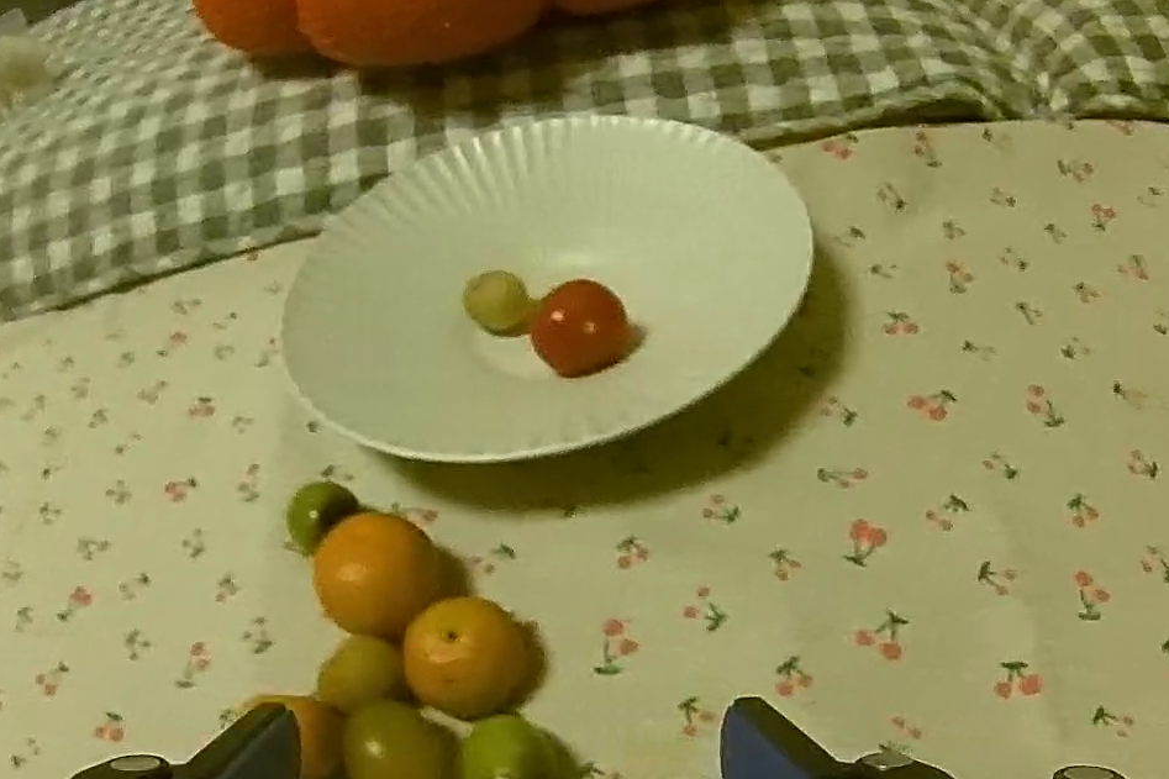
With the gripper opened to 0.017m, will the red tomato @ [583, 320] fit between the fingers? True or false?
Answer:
False.
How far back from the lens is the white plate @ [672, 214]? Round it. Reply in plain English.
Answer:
The distance between the camera and the white plate @ [672, 214] comes out to 0.37m.
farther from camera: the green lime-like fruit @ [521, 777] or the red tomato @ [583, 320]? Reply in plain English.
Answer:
Comparing how far the green lime-like fruit @ [521, 777] and the red tomato @ [583, 320] are from the camera, the farther is the red tomato.
